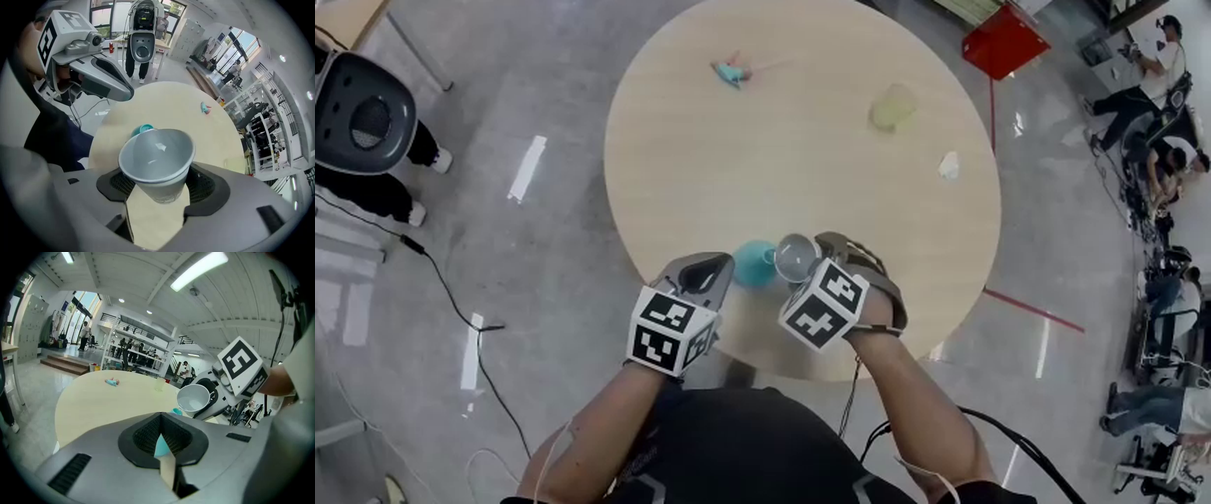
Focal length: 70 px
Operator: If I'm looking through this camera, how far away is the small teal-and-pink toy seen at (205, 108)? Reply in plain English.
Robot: Its depth is about 39.3 centimetres.
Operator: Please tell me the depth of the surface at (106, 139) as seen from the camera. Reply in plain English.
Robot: The camera is 20.3 centimetres from the surface at (106, 139).
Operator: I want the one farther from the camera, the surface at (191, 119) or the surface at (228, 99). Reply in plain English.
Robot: The surface at (228, 99) is more distant.
